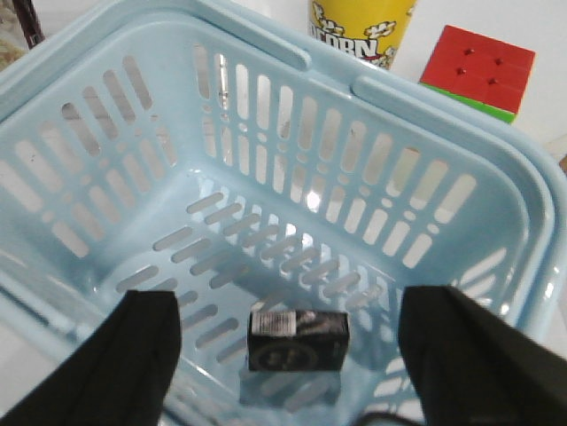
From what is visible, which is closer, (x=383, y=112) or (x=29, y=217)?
(x=383, y=112)

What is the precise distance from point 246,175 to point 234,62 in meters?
0.13

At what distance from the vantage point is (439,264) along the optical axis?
331 millimetres

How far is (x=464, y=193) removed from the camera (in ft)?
0.95

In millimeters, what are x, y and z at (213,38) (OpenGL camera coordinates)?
(-46, 112, -301)

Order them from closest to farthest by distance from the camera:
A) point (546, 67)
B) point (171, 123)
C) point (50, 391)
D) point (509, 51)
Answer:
point (50, 391) < point (171, 123) < point (509, 51) < point (546, 67)

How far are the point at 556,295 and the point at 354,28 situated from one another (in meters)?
0.28

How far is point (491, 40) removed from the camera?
16.60 inches

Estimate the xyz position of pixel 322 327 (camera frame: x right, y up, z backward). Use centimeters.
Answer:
(2.4, -7.1, -25.2)

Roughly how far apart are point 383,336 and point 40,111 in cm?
30.0

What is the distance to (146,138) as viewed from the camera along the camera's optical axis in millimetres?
368

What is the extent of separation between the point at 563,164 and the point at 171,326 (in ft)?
1.44

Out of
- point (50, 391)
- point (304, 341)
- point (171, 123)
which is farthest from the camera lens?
point (171, 123)

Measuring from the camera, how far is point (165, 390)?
95 millimetres

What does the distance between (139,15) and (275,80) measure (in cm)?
10.0

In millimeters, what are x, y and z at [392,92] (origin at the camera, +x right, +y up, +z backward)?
(66, 65, -258)

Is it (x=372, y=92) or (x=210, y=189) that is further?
(x=210, y=189)

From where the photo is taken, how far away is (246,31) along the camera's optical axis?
11.16 inches

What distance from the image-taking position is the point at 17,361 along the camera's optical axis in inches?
13.89

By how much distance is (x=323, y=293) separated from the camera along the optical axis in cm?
38.0

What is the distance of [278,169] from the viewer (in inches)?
15.61

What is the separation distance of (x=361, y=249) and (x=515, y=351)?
0.32m

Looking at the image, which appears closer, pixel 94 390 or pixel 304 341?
pixel 94 390
